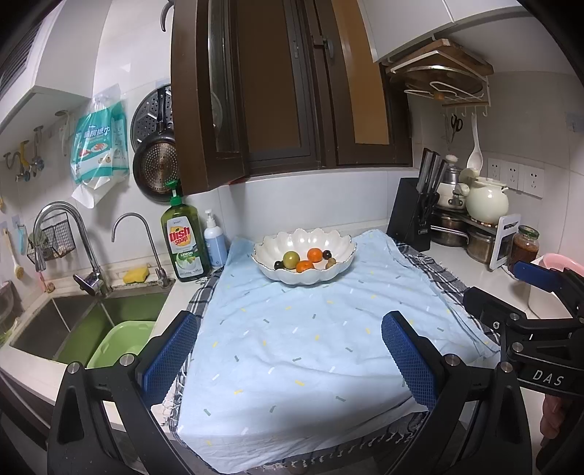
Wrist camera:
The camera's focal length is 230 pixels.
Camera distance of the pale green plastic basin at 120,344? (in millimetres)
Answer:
576 millimetres
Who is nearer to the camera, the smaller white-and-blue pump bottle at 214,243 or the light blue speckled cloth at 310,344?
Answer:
the light blue speckled cloth
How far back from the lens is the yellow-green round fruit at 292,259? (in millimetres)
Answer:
607 millimetres
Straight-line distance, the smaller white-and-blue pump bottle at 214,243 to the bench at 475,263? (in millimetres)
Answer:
826 millimetres
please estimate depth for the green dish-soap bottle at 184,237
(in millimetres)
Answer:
579 millimetres
